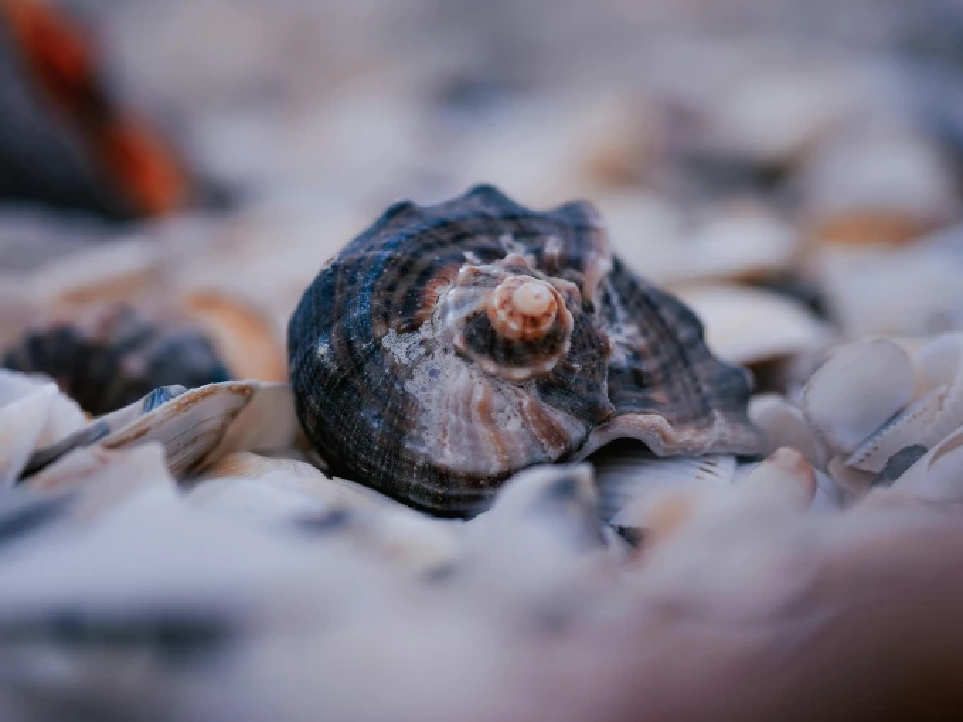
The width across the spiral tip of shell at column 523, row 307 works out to 1cm.
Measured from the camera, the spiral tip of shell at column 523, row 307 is 16cm away.
